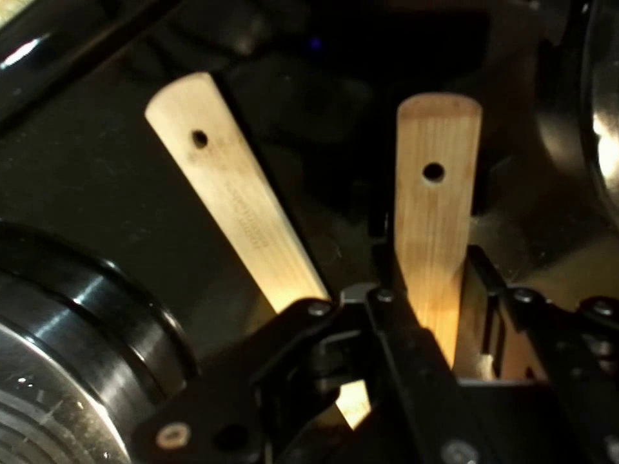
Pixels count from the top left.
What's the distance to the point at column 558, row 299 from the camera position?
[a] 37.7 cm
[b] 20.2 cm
b
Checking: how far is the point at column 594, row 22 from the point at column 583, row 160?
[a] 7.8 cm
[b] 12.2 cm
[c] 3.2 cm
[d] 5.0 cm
d
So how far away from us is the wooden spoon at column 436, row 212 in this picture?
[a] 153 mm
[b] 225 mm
a
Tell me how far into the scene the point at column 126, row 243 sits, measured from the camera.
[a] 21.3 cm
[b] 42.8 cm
a
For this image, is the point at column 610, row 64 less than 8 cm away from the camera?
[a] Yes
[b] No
b
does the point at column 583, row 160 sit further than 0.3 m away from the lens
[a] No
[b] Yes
a
